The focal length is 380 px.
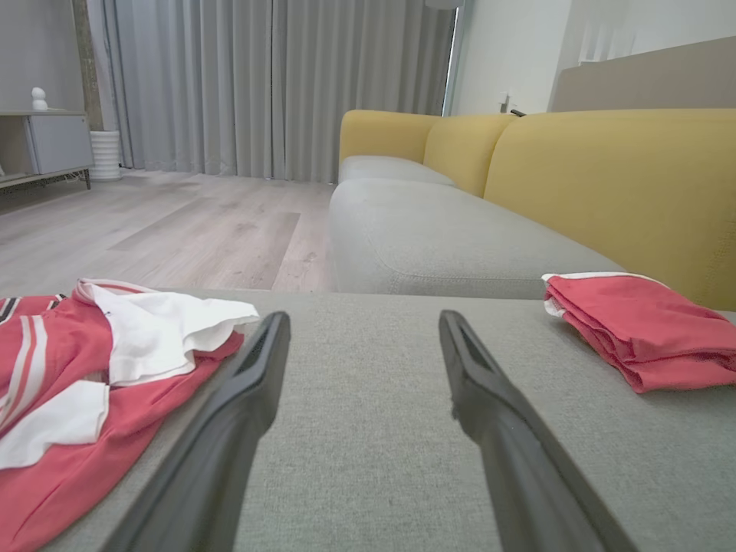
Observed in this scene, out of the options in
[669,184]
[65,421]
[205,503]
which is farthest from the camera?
[669,184]

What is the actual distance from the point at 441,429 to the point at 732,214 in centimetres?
74.5

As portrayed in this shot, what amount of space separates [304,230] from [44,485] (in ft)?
6.295

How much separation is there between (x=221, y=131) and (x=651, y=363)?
3.776 m

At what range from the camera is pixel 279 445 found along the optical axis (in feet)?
0.727

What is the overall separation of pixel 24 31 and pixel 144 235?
1.813 m

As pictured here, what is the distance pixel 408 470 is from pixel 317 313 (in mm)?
208

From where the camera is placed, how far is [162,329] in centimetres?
28.8

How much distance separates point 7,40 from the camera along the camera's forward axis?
83.12 inches

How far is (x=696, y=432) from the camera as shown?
258mm

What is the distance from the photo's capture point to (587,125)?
3.541ft

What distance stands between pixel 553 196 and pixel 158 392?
3.985ft

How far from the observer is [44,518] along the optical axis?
0.523 feet

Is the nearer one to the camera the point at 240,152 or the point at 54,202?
the point at 54,202

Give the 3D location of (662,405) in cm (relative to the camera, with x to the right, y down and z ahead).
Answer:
(22.8, 10.1, 28.3)

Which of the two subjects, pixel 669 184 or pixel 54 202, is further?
pixel 54 202

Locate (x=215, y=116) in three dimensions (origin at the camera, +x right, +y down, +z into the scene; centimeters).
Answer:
(-136.8, -143.6, 339.7)

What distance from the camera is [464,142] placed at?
197.6 centimetres

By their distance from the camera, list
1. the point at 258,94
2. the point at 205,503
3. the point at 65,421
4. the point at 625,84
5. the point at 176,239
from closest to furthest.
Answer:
1. the point at 205,503
2. the point at 65,421
3. the point at 625,84
4. the point at 176,239
5. the point at 258,94

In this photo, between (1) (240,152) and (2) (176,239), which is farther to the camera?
(1) (240,152)

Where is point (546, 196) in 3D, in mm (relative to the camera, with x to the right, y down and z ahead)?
(568, -252, 1212)

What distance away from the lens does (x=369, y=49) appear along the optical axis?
10.976 ft

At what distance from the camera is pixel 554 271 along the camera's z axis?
0.711 m
